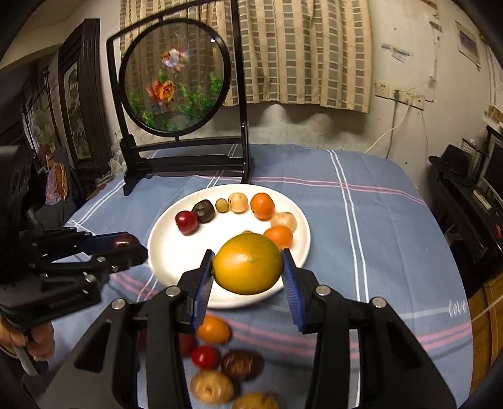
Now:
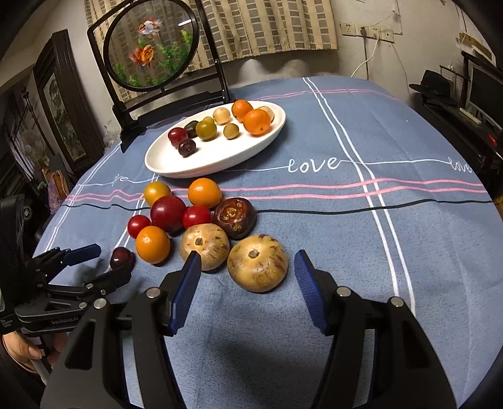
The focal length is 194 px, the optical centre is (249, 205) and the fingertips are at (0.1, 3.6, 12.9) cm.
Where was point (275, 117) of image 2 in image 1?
[297, 228]
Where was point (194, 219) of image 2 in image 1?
[202, 360]
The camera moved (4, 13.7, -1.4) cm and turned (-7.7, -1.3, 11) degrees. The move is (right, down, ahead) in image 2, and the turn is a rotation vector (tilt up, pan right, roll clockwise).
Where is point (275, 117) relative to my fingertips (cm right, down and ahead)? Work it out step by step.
In image 1: (297, 228)
Lens distortion: too large to triangulate
Depth: about 31.2 cm
Right of the camera: about 4.7 cm
Down from the camera: about -15.4 cm
Offset = (right, down, depth) - fingertips = (4.7, -15.4, 31.2) - (0.1, 3.6, 12.9) = (4.6, -19.0, 18.3) cm
Between the fingers? no
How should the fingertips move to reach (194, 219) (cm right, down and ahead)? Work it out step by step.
In image 1: (202, 360)
Lens distortion: too large to triangulate
Depth: about 18.6 cm
Right of the camera = (x - centre x) * depth / focal length = (194 - 249) * 18.6 / 194 = -5.3 cm
Down from the camera = (y - centre y) * depth / focal length = (219 - 205) * 18.6 / 194 = 1.3 cm
Offset = (right, down, depth) - fingertips = (-5.3, 1.3, 18.6) - (0.1, 3.6, 12.9) = (-5.4, -2.3, 5.7) cm
Between the fingers? no
